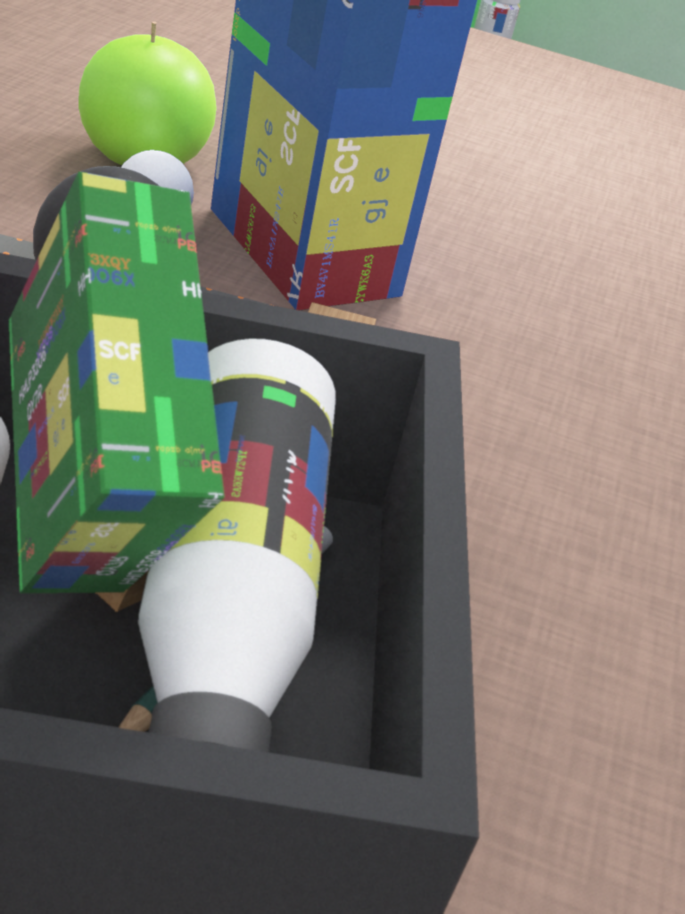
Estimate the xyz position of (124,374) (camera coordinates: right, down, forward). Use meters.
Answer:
(-0.050, -0.019, 0.255)

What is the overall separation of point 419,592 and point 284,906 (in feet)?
0.29

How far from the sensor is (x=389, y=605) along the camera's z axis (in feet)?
1.17

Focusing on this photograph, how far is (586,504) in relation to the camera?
0.46 m

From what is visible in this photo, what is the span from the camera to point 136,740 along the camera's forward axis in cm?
24.2

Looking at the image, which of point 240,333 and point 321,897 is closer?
point 321,897

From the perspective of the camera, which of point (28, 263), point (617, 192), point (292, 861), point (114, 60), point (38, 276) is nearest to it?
point (292, 861)

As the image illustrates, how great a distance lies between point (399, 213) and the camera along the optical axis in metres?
0.53

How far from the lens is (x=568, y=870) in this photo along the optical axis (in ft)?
1.07

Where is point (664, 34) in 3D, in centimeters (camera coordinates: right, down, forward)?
(94.9, -124.6, 325.6)

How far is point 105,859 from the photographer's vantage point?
253mm

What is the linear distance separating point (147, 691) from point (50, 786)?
9.7cm

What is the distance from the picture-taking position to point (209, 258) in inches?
22.07

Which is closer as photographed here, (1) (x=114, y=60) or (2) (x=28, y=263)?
(2) (x=28, y=263)

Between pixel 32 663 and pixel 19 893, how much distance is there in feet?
0.29

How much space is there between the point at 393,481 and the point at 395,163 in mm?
176

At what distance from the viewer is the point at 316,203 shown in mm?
501
